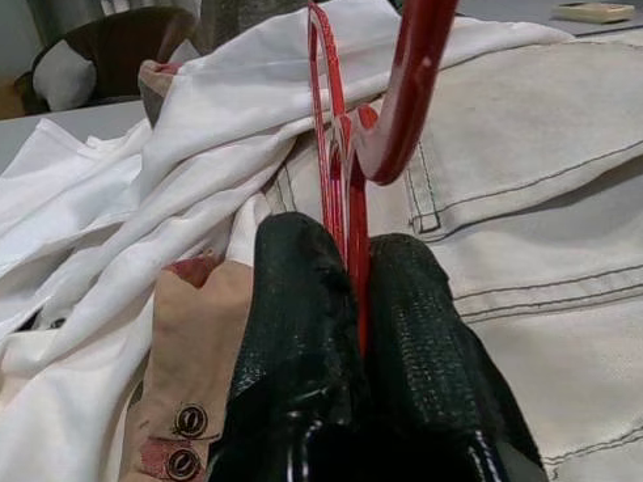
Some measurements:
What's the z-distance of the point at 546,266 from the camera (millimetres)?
179 millimetres from the camera.
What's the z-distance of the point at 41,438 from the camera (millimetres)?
193 millimetres from the camera.
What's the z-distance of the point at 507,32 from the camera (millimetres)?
304 millimetres from the camera.
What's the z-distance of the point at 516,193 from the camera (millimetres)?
192 millimetres from the camera.
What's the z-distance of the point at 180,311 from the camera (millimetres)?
197 millimetres from the camera.
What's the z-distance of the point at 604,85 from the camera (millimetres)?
225 millimetres from the camera.
